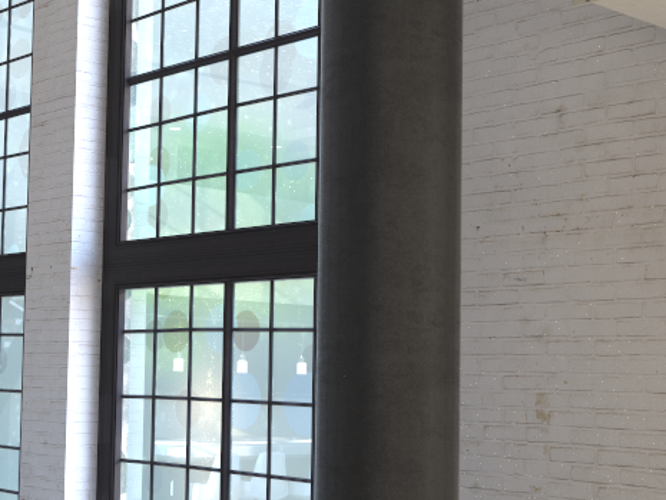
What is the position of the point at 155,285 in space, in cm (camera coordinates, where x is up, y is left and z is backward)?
(-23, 114, -810)

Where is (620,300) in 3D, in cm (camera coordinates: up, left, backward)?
(-21, -119, -548)

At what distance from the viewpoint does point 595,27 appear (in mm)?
5681

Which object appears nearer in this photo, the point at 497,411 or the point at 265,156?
the point at 497,411

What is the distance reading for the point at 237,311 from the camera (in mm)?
7606

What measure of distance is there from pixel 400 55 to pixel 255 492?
3.52 m

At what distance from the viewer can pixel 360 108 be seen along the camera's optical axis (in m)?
4.64

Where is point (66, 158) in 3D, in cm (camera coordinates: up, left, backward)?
(62, 179, -845)

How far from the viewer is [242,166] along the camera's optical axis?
768cm

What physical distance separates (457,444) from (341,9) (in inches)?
64.8

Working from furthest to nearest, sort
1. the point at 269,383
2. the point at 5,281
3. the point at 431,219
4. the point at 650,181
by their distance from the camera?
1. the point at 5,281
2. the point at 269,383
3. the point at 650,181
4. the point at 431,219

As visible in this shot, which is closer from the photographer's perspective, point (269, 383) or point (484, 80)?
point (484, 80)

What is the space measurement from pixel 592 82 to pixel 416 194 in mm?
1440

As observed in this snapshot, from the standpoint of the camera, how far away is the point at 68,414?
8.22m

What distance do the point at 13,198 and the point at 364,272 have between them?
5.53 m

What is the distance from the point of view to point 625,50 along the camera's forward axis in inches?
219

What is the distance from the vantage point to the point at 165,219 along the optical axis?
8.16m

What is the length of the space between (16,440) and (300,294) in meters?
3.12

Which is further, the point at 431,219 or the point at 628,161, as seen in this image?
the point at 628,161

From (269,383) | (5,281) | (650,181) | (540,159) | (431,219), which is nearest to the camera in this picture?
(431,219)

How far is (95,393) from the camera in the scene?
27.5 ft

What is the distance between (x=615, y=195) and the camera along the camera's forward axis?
18.2 ft

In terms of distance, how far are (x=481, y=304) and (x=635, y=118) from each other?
3.56ft
